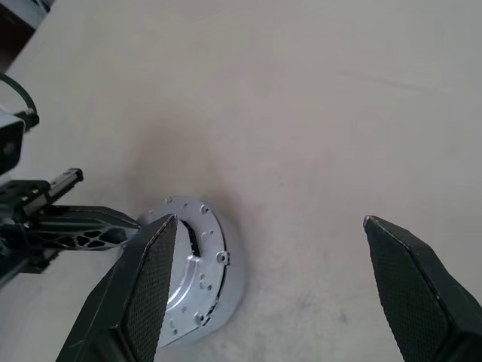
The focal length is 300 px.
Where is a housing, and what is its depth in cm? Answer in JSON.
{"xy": [196, 271], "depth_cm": 16.5}
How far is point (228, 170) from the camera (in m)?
0.221
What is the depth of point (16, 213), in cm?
17.1
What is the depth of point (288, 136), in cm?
21.0
